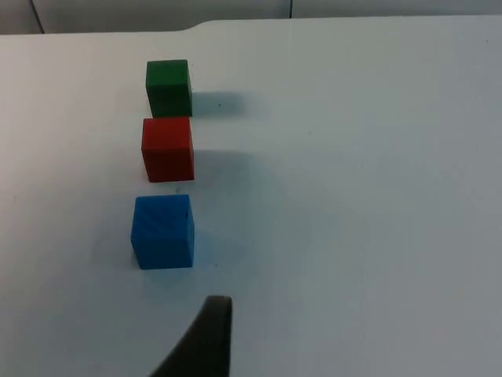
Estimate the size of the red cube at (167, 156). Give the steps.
Physical size ≈ 6.8 cm
Edge pixels: (165, 118), (169, 181)
Apparent size = √((169 - 165)² + (181 - 118)²) = 63 px
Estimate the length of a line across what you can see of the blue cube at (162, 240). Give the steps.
Physical size ≈ 6.7 cm
Edge pixels: (161, 195), (163, 267)
Apparent size = √((163 - 161)² + (267 - 195)²) = 72 px
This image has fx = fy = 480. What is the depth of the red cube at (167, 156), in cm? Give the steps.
Depth = focal length · physical size / apparent size = 480 · 6.8 / 63 = 51.8 cm
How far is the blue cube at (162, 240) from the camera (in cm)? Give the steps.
Depth = focal length · physical size / apparent size = 480 · 6.7 / 72 = 44.7 cm
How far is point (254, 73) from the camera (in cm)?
66.2
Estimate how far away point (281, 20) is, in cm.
75.2
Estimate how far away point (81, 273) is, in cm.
45.0
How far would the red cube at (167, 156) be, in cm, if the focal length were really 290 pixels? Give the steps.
Depth = focal length · physical size / apparent size = 290 · 6.8 / 63 = 31.3 cm
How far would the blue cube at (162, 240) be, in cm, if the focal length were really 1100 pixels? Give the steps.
Depth = focal length · physical size / apparent size = 1100 · 6.7 / 72 = 102.4 cm
